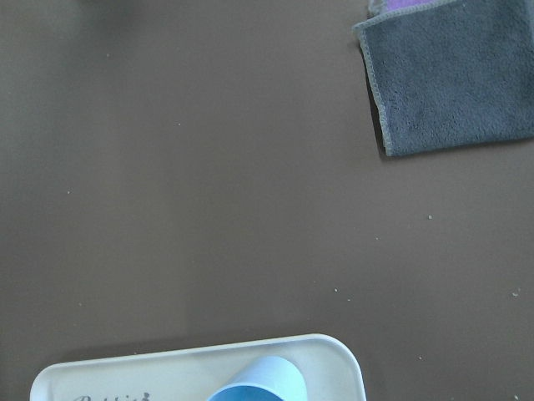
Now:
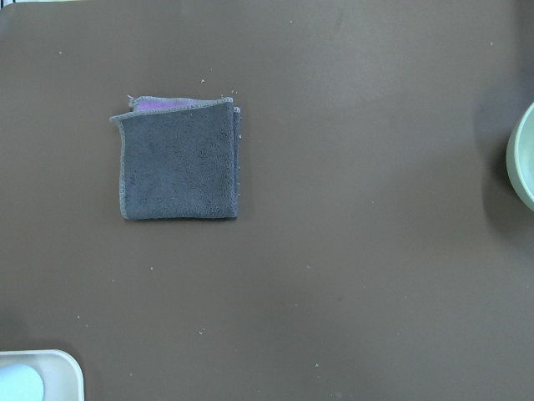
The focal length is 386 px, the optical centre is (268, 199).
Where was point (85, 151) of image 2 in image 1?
[315, 79]
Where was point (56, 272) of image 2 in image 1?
[298, 237]
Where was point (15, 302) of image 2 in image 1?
[248, 279]
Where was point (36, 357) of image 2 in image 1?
[286, 345]
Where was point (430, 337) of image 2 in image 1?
out of view
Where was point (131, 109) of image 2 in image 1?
[373, 13]
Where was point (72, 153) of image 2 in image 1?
[297, 84]
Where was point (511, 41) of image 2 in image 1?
out of view
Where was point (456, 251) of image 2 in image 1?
out of view
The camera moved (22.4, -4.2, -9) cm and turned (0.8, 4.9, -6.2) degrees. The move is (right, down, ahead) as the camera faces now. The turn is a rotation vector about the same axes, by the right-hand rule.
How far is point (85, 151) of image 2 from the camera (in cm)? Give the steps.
Match in image 1: (315, 79)
Lens distortion: small
With the camera's turn undone = (315, 79) rotated by (-0.8, -4.9, 6.2) degrees = (294, 90)
Disparity in x = 294 - 85 = 209 px
Pixels from centre = 294 - 268 = 26 px
Depth = (focal length · move right - pixels from centre · move ahead) / disparity = (386 · 22.4 - 26 · (-9)) / 209 = (8646.4 - (-234)) / 209 = 8880.4 / 209 = 42.5 cm
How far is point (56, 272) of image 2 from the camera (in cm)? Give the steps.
Match in image 1: (298, 237)
Lens distortion: small
With the camera's turn undone = (298, 237) rotated by (-0.8, -4.9, 6.2) degrees = (260, 244)
Disparity in x = 260 - 56 = 204 px
Pixels from centre = 260 - 268 = -8 px
Depth = (focal length · move right - pixels from centre · move ahead) / disparity = (386 · 22.4 - (-8) · (-9)) / 204 = (8646.4 - 72) / 204 = 8574.4 / 204 = 42.0 cm
